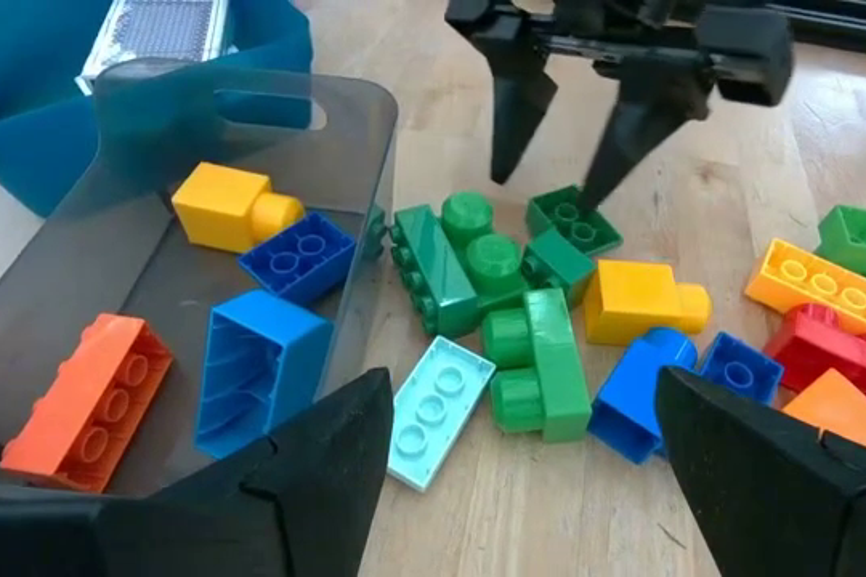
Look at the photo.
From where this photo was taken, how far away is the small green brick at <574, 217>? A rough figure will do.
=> The scene depth at the small green brick at <574, 217> is 28 cm.
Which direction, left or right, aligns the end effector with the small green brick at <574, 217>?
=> The side of the gripper that the small green brick at <574, 217> is on is the right.
